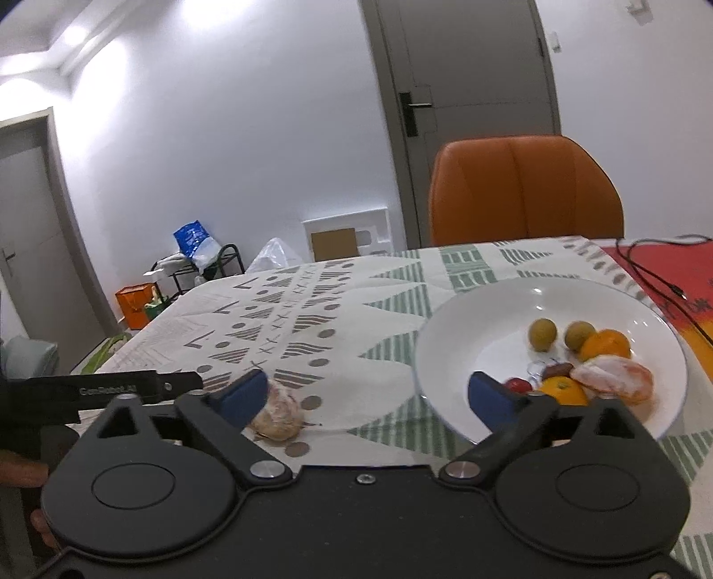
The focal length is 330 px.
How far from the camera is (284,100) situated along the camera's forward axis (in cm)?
146.7

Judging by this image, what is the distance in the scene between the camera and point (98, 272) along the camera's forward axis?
2046 mm

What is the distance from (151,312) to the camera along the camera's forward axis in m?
1.934

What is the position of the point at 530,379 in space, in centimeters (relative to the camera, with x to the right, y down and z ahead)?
(12.2, 6.3, 22.0)

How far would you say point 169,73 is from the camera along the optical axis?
1.414 metres

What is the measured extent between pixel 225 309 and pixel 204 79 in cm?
174.0

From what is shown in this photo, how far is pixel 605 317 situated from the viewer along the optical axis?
23.0 centimetres

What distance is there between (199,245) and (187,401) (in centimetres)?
195.6

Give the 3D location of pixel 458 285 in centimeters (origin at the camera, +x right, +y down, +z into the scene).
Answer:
(10.4, -1.0, 36.8)

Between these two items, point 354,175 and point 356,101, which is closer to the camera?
point 356,101

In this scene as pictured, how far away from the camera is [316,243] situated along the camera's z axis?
1750mm

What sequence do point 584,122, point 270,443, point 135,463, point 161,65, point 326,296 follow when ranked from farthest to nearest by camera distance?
point 161,65 > point 584,122 > point 326,296 > point 270,443 > point 135,463

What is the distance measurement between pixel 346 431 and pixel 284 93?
1.720m

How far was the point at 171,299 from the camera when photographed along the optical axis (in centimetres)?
200.0

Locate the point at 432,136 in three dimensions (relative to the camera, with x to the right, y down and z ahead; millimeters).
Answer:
(316, -762, 1464)

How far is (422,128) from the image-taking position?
1453mm

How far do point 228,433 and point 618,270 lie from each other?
39.8 cm

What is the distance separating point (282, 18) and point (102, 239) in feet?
6.866

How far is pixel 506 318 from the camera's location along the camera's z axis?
0.897ft

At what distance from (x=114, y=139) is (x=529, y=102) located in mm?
2583

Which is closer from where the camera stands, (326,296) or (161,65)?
(326,296)

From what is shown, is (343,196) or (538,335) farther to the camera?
(343,196)

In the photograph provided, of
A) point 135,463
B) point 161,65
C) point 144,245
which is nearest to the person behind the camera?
point 135,463
